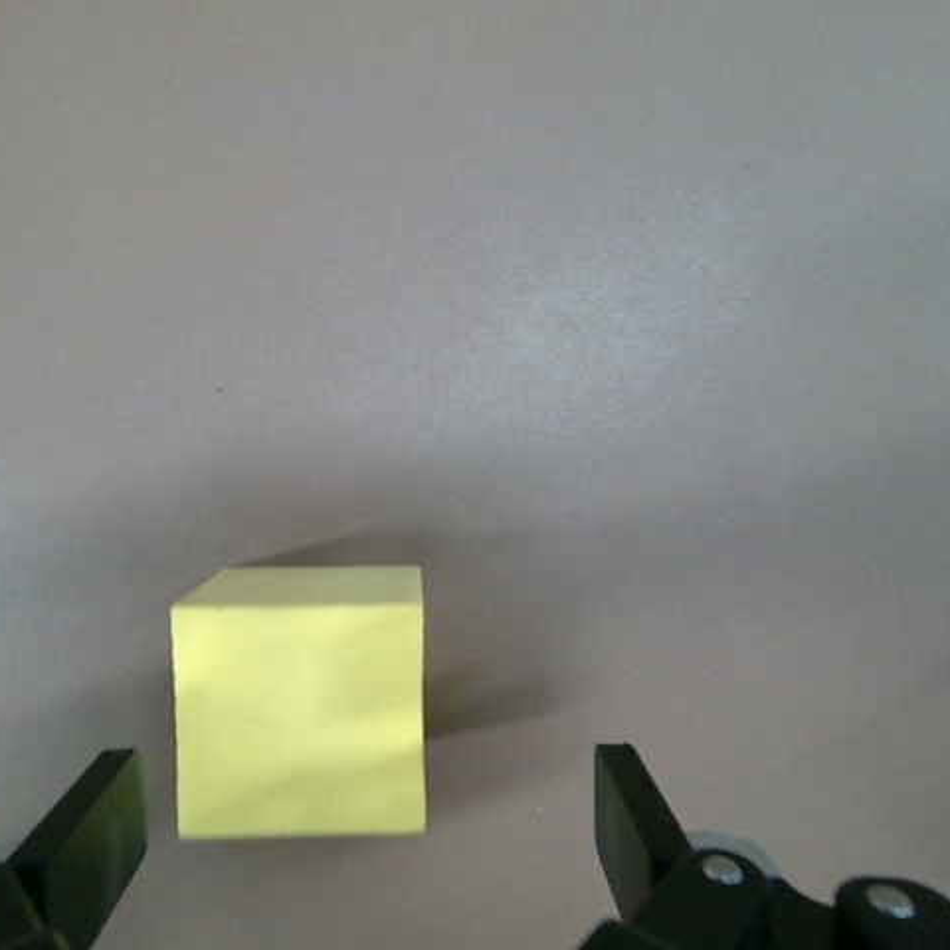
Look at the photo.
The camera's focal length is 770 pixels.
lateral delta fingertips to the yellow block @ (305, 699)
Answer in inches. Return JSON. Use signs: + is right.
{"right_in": -0.7}
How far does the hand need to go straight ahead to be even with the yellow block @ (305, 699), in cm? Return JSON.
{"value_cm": 2.6}
